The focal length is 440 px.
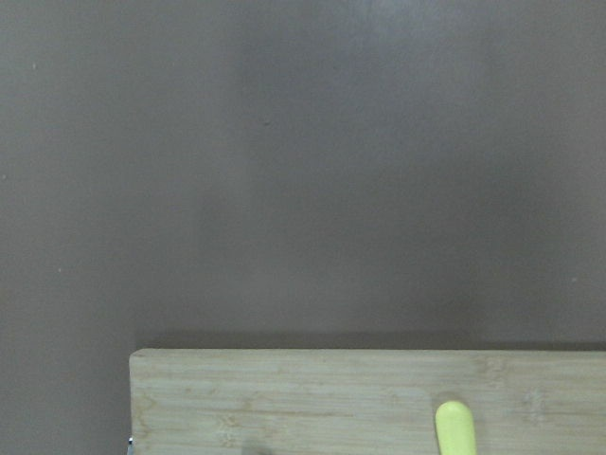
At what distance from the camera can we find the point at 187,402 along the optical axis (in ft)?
1.043

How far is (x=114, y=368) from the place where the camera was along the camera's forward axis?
1.135 feet

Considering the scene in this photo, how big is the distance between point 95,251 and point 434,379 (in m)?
0.273

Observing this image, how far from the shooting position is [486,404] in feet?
0.894

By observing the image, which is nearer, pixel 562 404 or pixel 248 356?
pixel 562 404

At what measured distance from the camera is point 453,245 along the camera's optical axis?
0.974 ft

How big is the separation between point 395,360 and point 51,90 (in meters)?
0.346

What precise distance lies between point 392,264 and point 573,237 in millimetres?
116

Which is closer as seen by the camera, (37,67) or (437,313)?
(437,313)

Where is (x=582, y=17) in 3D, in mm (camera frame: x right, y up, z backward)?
(183, 137, -286)

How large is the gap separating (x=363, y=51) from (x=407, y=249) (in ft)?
0.474

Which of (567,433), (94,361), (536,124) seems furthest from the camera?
(94,361)

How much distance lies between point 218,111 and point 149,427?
0.792 feet

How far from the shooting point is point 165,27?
345mm

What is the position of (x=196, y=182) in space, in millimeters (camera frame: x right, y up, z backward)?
(-83, 33, -336)

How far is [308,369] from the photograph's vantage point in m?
0.301

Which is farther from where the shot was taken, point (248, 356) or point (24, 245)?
point (24, 245)

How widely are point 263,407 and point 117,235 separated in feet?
0.572

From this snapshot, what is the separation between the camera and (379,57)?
31.1 cm

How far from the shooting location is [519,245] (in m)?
0.289

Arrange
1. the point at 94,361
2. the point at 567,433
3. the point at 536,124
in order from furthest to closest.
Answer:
the point at 94,361 → the point at 536,124 → the point at 567,433

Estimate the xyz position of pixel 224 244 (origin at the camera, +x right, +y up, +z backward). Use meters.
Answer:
(-0.060, -0.014, -0.330)

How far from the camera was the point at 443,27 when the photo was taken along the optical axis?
0.303 metres
